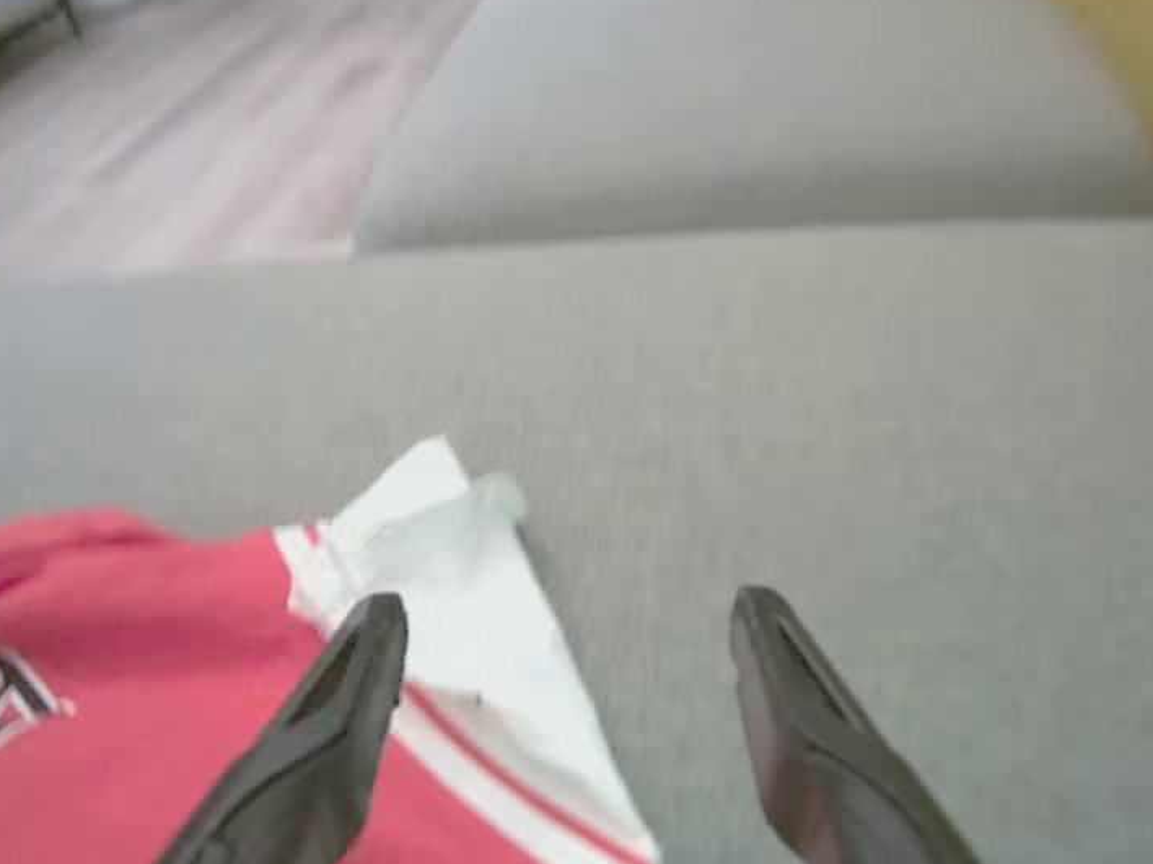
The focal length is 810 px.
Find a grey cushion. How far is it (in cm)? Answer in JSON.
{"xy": [732, 65], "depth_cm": 56.9}
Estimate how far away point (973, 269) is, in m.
0.335
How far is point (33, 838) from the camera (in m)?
0.164
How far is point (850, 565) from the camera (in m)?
0.236
